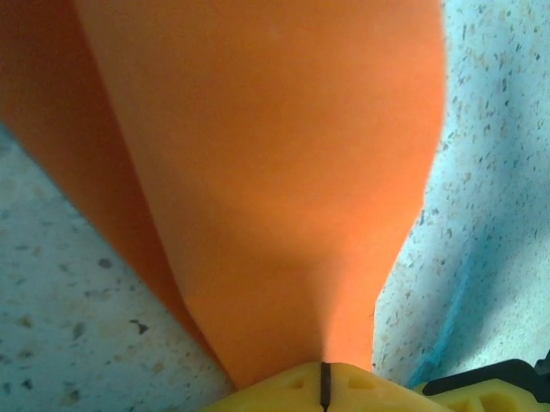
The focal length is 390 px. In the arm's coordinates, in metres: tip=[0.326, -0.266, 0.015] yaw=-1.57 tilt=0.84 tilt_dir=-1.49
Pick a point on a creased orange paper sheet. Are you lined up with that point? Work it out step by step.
Creased orange paper sheet: at (245, 145)
Where the gripper would land if lowered vertically: (310, 373)
Gap right in the picture ≈ -0.015 m
Gap up in the picture ≈ 0.058 m
Picture right, in the arm's axes = (cos(yaw), sin(yaw)) = (cos(-1.57), sin(-1.57)) = (0.001, -1.000)
Picture up, in the arm's axes = (-sin(yaw), cos(yaw)) = (1.000, 0.001)
Move = gap right × picture right + gap up × picture up = -0.015 × (0.001, -1.000) + 0.058 × (1.000, 0.001) = (0.058, 0.015) m
Goal = tip + move = (0.326, -0.266) + (0.058, 0.015) = (0.384, -0.251) m
Length of the move = √(0.058² + 0.015²) = 0.060 m
Lined up (within 0.02 m)? 0.060 ≥ 0.02, so no
